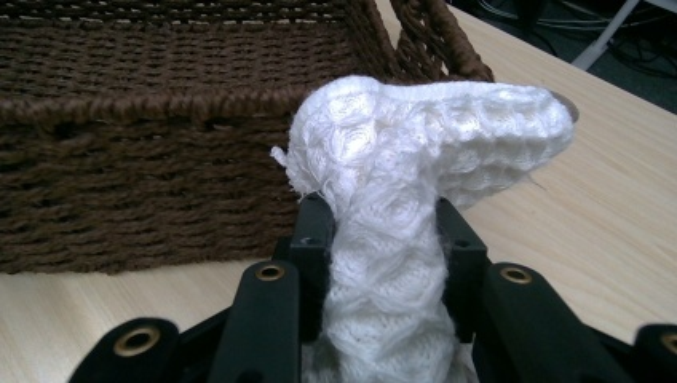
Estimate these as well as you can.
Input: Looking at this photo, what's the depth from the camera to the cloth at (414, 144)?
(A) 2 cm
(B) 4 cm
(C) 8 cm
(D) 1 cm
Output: (C) 8 cm
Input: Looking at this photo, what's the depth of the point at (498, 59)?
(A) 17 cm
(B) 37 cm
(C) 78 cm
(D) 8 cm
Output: (B) 37 cm
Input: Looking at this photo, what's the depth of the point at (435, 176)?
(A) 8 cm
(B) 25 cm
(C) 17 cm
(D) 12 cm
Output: (A) 8 cm
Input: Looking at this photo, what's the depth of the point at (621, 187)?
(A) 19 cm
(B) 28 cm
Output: (B) 28 cm
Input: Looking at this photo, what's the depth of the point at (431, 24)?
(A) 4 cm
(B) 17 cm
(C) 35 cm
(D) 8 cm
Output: (B) 17 cm
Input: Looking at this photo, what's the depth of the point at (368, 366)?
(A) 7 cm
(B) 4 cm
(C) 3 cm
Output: (A) 7 cm
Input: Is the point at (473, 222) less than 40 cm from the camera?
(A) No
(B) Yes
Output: (B) Yes
